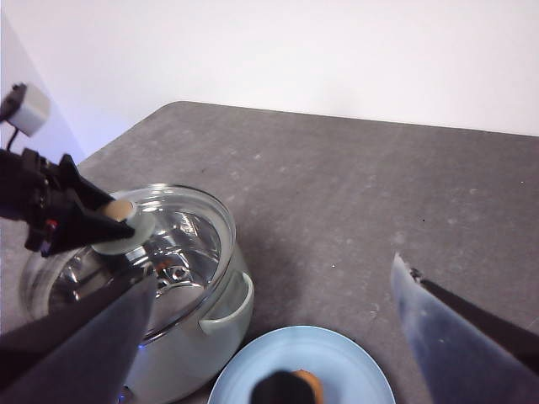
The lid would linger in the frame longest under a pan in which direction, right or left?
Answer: Left
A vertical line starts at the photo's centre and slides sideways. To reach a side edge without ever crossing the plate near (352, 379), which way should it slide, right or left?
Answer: Left
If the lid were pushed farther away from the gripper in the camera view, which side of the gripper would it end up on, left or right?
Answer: Left
